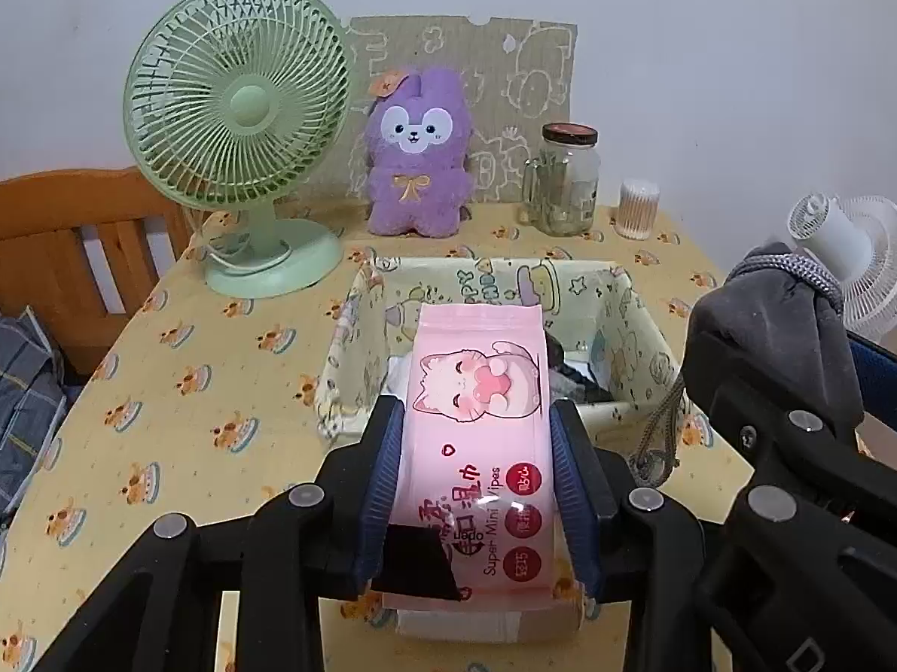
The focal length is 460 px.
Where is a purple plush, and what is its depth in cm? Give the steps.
Position in the image: (418, 132)
Opposite edges: (369, 153), (466, 152)
Apparent span = √((466 − 369)² + (153 − 152)²) = 97 px
Actual span ≈ 12.5 cm
Distance from the camera = focal length × actual span / apparent span = 460 × 12.5 / 97 = 59.3 cm
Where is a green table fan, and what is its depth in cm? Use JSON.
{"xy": [238, 84], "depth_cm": 31.5}
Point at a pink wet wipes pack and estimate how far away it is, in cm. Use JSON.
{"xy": [476, 472], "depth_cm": 10.7}
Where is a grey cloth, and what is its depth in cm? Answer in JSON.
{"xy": [765, 311], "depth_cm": 10.1}
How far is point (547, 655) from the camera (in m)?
0.185
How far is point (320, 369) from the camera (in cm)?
37.4
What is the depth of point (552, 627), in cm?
18.6
